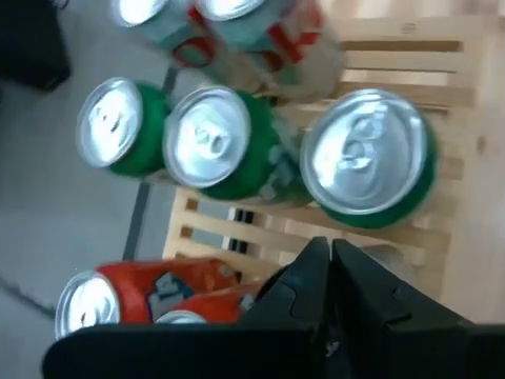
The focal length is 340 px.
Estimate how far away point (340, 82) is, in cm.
28.2
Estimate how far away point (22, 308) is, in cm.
194.5
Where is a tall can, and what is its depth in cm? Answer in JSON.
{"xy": [125, 293], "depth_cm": 19.7}
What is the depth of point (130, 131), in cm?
20.1
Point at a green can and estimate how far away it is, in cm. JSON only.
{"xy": [230, 141], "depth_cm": 17.2}
